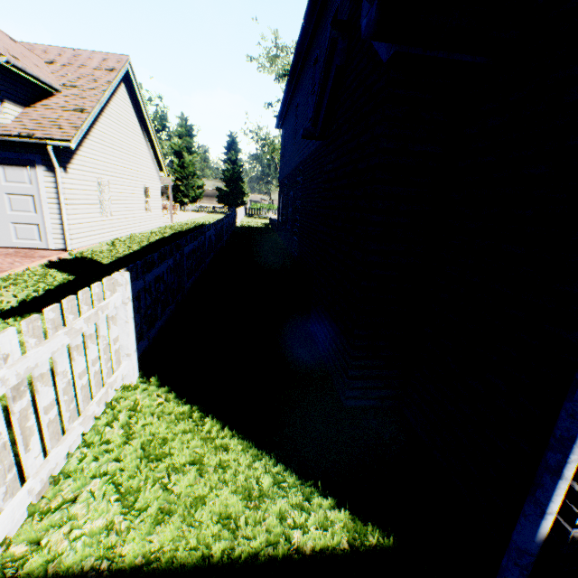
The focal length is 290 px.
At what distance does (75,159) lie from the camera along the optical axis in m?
10.0

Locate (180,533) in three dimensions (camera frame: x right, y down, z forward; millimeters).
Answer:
(-738, 1656, 1959)

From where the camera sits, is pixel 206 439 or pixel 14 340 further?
pixel 206 439

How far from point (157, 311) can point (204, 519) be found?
3018mm

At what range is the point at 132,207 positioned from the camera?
14.8 metres

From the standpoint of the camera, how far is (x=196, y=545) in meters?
1.84

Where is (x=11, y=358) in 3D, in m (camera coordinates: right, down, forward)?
(-1.64, 0.41, 1.70)

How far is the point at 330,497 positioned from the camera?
2236mm

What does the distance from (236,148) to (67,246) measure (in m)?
40.5

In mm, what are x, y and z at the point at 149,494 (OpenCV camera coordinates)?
(-1036, 1526, 2146)

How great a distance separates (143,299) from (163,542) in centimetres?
265

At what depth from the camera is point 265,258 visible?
415 inches

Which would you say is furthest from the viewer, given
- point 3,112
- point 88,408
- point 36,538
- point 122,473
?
point 3,112

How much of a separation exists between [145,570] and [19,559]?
78cm

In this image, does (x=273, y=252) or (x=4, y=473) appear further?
(x=273, y=252)

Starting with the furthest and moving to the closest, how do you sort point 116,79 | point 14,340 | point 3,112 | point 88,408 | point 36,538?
point 116,79 → point 3,112 → point 88,408 → point 36,538 → point 14,340

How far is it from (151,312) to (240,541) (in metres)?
3.02

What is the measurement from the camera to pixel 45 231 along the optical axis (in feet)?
32.4

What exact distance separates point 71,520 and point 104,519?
8.7 inches

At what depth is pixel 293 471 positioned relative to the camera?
2396 mm

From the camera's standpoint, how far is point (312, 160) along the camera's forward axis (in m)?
8.31

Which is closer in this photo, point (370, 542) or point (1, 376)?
point (1, 376)

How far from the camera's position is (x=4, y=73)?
8.79 m
